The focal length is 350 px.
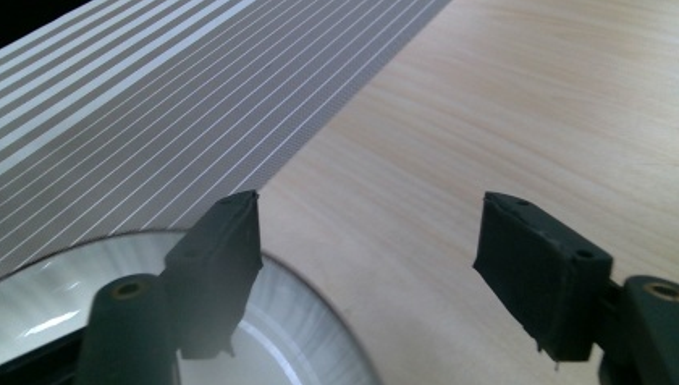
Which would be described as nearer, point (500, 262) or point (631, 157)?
point (500, 262)

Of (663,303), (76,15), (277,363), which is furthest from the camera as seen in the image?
(76,15)

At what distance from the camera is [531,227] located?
0.078 meters

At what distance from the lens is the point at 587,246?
0.070m

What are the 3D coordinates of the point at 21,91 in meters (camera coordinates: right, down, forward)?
(-0.249, -0.079, 0.273)

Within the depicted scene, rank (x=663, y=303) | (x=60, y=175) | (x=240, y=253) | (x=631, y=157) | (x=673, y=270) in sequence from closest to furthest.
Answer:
(x=663, y=303) → (x=240, y=253) → (x=673, y=270) → (x=631, y=157) → (x=60, y=175)

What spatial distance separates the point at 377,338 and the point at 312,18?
0.257 meters

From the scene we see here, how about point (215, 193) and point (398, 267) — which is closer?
point (398, 267)

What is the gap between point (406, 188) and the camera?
0.197 metres

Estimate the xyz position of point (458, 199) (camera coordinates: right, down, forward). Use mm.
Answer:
(65, 4, 191)

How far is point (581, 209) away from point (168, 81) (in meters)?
0.284

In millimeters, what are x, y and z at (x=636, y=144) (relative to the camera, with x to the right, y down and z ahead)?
(171, -28, 201)

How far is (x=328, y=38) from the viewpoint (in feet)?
0.914

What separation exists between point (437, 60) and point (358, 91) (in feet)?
0.212

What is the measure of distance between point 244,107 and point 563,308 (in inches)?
8.71

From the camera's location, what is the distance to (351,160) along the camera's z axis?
21.0 cm

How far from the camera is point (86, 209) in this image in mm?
206

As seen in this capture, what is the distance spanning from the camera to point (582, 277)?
2.60 inches

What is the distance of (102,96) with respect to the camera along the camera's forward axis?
0.858 ft

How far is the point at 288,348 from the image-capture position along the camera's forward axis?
136mm

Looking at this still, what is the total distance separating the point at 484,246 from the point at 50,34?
405 millimetres

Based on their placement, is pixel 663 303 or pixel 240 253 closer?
pixel 663 303

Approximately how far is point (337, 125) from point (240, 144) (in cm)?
6.3
